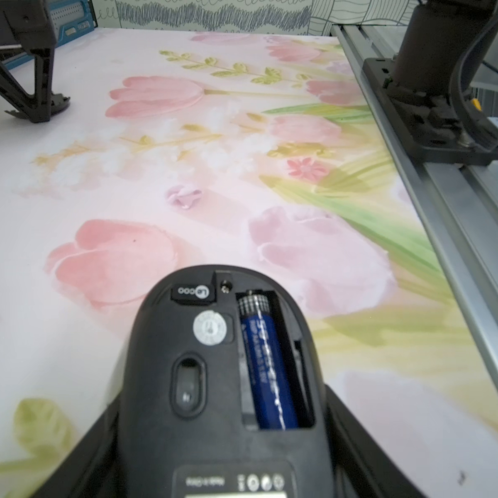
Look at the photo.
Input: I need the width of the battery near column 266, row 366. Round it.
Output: It's about 1 centimetre across.
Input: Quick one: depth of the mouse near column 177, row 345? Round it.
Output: Roughly 8 centimetres from the viewpoint.
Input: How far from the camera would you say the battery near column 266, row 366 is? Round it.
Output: 7 centimetres from the camera.
